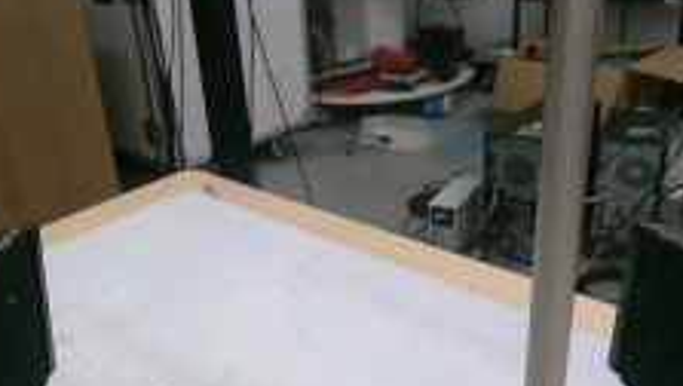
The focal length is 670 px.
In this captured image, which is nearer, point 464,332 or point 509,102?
point 464,332

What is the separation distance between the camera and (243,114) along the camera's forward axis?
1625 mm

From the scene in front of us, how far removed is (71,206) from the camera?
2072 mm

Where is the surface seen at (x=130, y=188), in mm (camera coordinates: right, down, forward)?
(-744, -17, 2277)

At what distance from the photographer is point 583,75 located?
0.261 m

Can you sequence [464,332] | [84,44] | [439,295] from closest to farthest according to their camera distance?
[464,332]
[439,295]
[84,44]

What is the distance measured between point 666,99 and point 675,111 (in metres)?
0.072

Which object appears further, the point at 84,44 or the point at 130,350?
the point at 84,44

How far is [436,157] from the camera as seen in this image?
2.641 metres

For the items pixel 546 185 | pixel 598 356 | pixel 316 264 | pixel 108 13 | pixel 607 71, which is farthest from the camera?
pixel 607 71

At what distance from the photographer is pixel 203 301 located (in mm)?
568

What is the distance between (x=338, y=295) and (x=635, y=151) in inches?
53.24

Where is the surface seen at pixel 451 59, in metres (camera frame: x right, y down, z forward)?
(0.503, -0.620, 3.243)

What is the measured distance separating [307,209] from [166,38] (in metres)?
1.221

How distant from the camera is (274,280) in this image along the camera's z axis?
59.5cm

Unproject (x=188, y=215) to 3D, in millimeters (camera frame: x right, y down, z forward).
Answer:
(-173, 26, 735)

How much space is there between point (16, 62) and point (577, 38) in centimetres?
192.5

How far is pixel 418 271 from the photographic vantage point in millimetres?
604

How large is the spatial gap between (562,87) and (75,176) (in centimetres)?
202.1

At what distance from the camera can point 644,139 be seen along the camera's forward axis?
170.4 centimetres

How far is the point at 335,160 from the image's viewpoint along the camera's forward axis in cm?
267.3

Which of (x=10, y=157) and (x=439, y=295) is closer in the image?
(x=439, y=295)

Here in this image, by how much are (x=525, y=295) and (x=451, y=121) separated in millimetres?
2513
